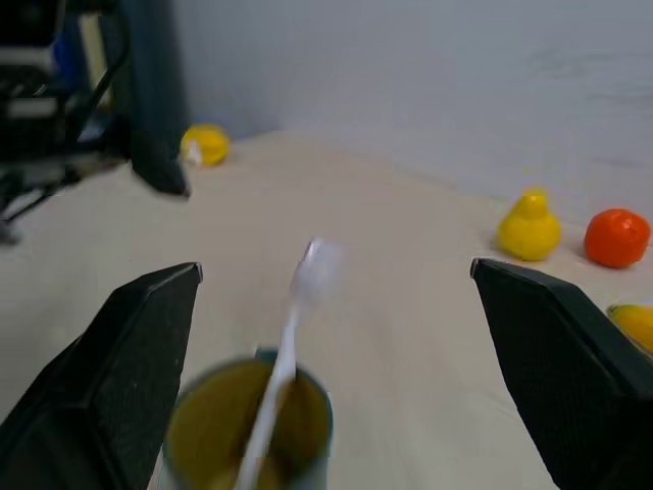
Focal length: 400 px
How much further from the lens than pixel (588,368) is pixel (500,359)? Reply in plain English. About 1.1 inches.
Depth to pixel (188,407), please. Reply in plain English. The depth is 7.0 inches.
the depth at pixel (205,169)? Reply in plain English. It's roughly 29.8 inches from the lens.
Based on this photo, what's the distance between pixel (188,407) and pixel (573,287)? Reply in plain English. That's roughly 6.4 inches.
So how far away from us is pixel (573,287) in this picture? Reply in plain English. About 3.0 inches.
